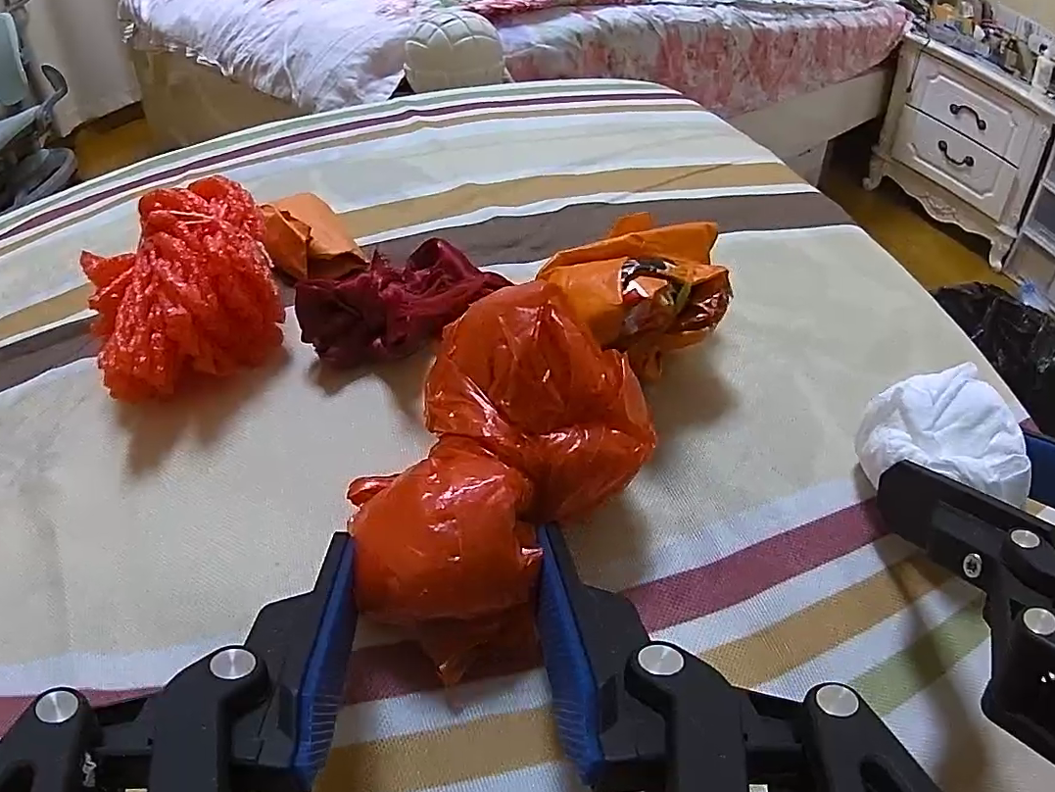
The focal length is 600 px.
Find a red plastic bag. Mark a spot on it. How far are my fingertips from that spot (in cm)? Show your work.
Where the fingertips would meet: at (443, 558), depth ~ 13.1 cm
Red plastic bag: at (542, 420), depth ~ 11.4 cm
Ahead = object depth - fingertip depth = 11.4 - 13.1 = -1.7 cm
Right of the fingertips ~ 1.9 cm
Down from the fingertips ~ -3.1 cm
Distance = sqrt(ahead**2 + right**2 + down**2) = sqrt((-1.7)**2 + 1.9**2 + (-3.1)**2) = 4.0 cm
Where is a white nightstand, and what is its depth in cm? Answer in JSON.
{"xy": [934, 159], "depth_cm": 118.4}
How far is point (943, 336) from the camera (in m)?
0.172
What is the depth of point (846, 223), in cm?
22.3
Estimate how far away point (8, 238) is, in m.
0.275
